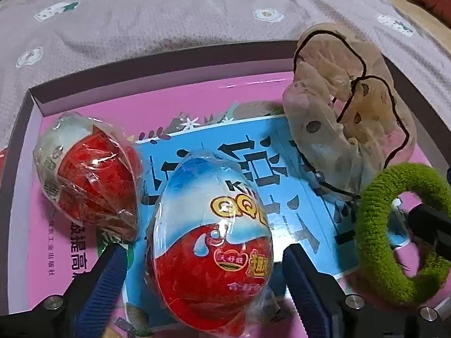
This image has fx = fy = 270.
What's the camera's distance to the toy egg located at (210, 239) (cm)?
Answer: 8.5
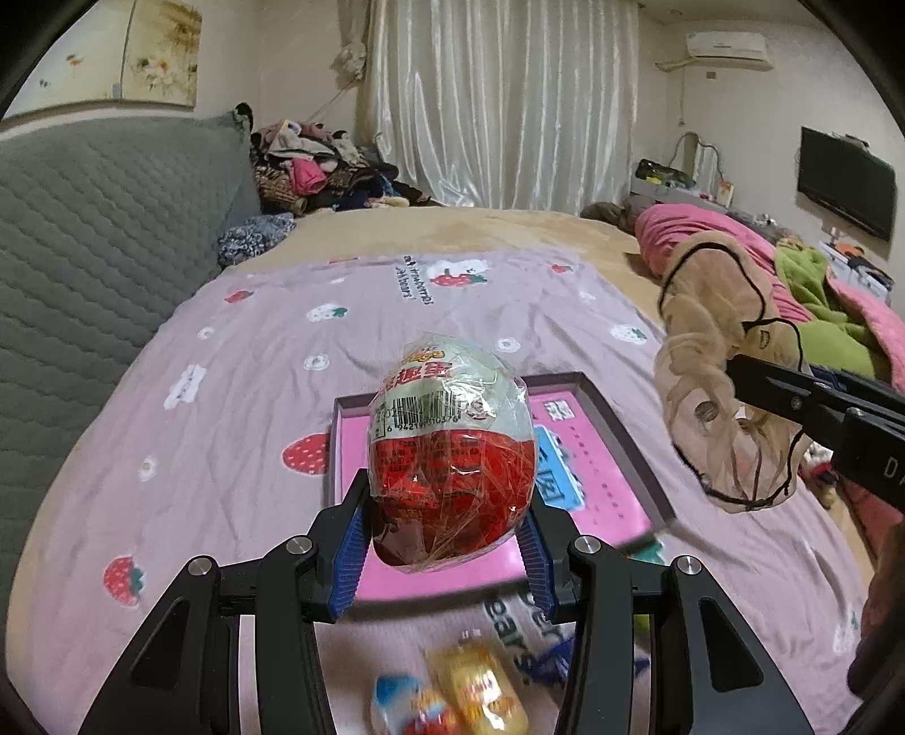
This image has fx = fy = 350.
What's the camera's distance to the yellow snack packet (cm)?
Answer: 17.4
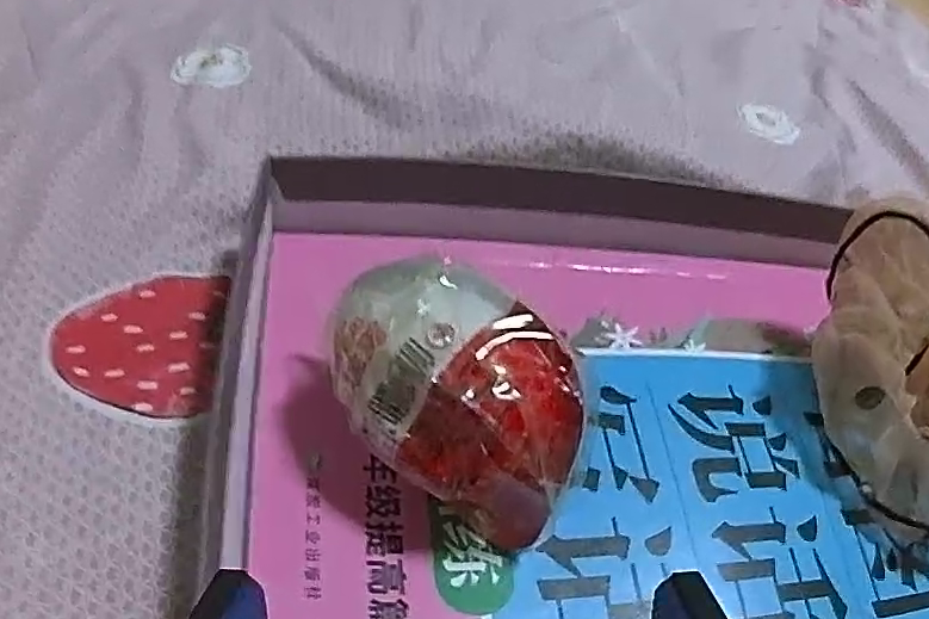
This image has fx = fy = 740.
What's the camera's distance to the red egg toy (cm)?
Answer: 15.8
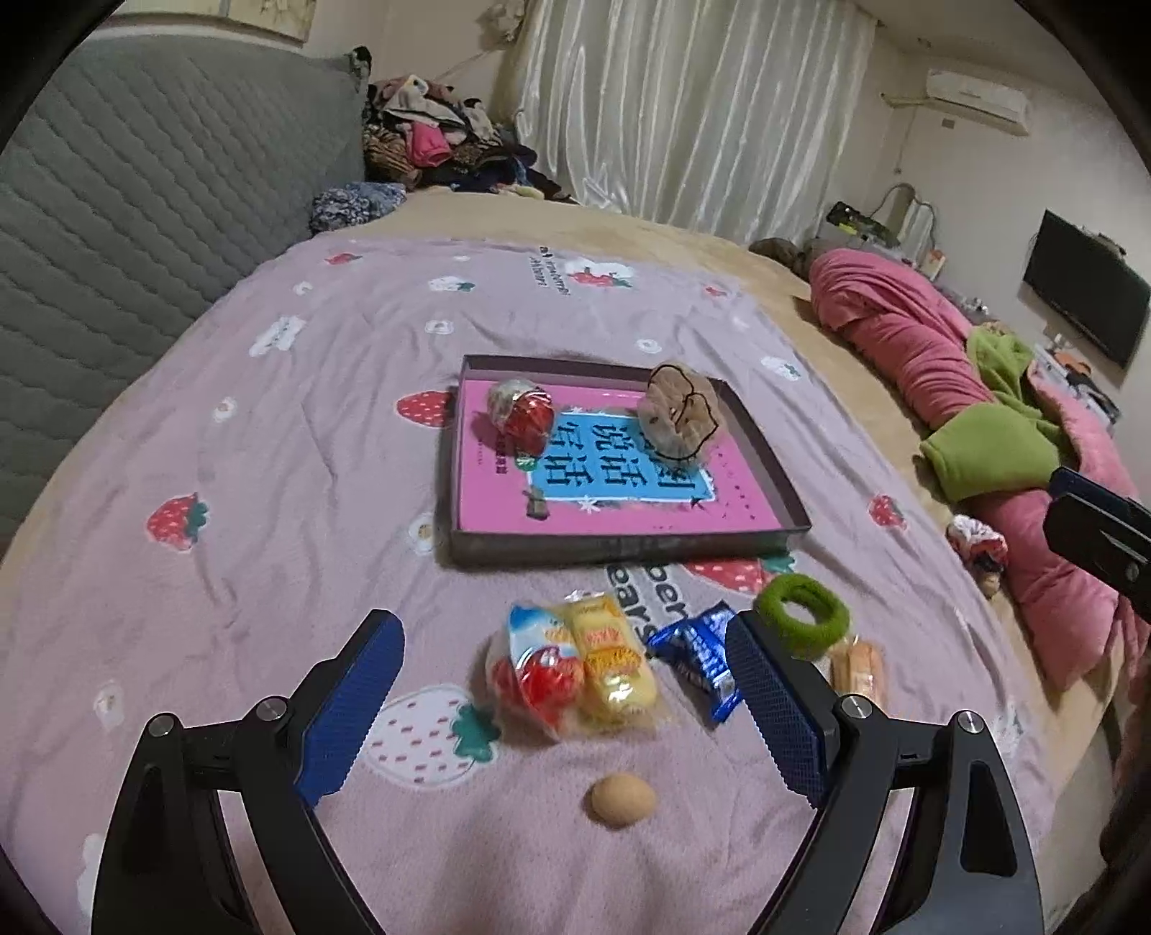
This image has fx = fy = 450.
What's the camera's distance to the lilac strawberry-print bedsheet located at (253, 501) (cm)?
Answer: 28.5
